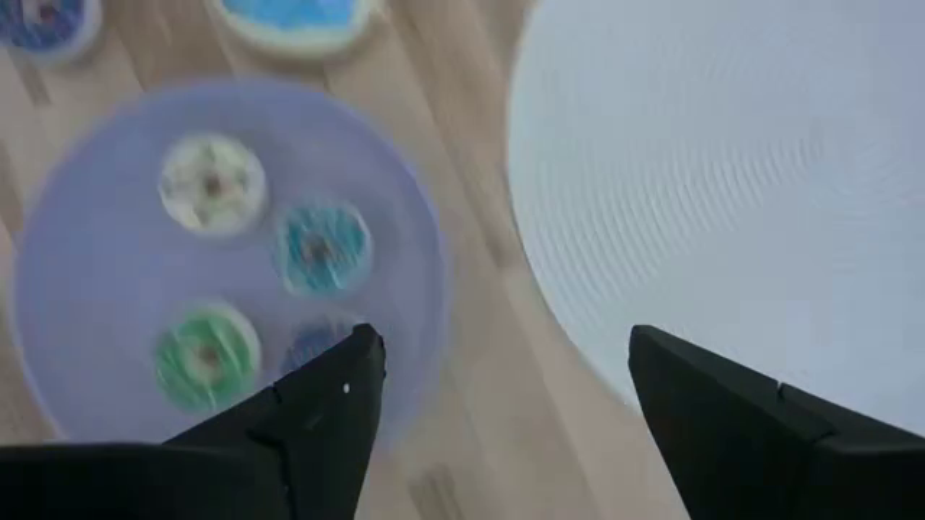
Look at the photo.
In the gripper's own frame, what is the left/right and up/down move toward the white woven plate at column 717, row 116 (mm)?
Right: 126 mm, up: 40 mm.
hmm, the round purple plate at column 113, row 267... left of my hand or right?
Left.
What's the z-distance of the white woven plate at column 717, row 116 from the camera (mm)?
Around 254 mm.
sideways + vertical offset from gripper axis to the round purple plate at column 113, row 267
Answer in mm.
Left: 182 mm, down: 27 mm.
